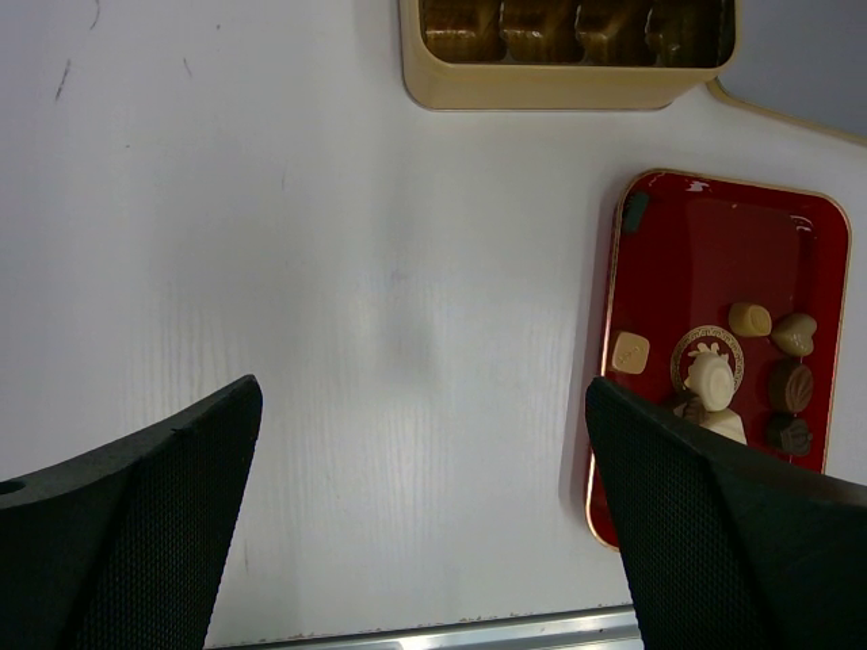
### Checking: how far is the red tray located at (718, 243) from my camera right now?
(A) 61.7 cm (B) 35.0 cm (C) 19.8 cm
(B)

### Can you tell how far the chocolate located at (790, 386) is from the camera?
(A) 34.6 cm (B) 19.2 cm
(A)

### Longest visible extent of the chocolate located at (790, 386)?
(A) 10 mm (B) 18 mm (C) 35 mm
(C)

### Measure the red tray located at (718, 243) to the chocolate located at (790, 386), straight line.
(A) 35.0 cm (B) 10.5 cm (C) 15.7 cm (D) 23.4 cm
(B)

